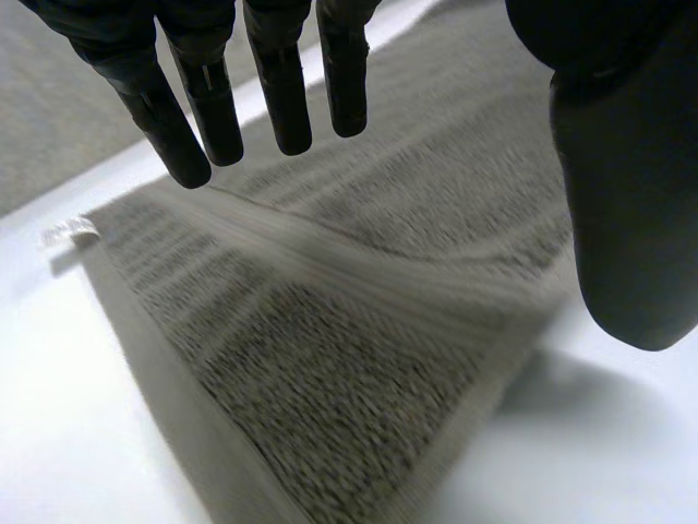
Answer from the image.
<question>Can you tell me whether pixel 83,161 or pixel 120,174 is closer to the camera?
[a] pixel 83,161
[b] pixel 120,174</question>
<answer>[b] pixel 120,174</answer>
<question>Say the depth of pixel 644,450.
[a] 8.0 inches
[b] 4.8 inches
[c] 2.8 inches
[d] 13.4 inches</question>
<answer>[b] 4.8 inches</answer>
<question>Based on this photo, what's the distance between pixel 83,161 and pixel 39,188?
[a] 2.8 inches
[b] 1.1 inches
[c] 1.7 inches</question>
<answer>[a] 2.8 inches</answer>
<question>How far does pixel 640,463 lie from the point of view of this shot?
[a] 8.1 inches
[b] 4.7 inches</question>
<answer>[b] 4.7 inches</answer>
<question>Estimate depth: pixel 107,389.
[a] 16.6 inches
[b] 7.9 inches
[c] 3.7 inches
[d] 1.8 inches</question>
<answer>[b] 7.9 inches</answer>
